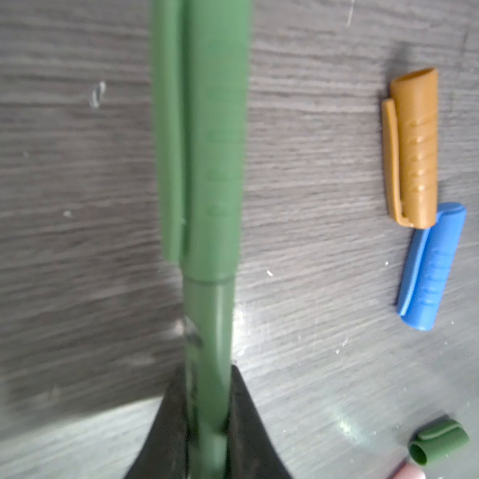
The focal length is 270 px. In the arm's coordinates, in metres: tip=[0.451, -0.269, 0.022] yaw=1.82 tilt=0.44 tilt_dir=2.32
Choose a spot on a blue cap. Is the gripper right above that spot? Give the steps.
Blue cap: at (435, 241)
Spot straight below the gripper: (201, 384)
Error right in the picture ≈ 0.112 m
Error up in the picture ≈ 0.038 m
Picture right, in the arm's axes = (cos(yaw), sin(yaw)) = (cos(1.82), sin(1.82)) = (-0.247, 0.969)
Picture up, in the arm's axes = (-sin(yaw), cos(yaw)) = (-0.969, -0.247)
Move = error right * picture right + error up * picture up = 0.112 * (-0.247, 0.969) + 0.038 * (-0.969, -0.247) = (-0.064, 0.099) m
New position = tip + move = (0.451, -0.269) + (-0.064, 0.099) = (0.387, -0.170) m
Distance to move = sqrt((-0.064)^2 + 0.099^2) = 0.118 m
Lined up (within 0.02 m)? 0.118 >= 0.02, so no
